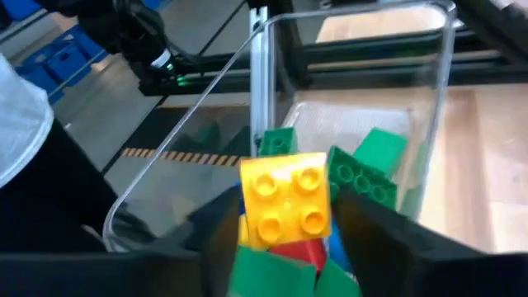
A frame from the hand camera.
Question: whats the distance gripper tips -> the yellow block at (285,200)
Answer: 0.9cm

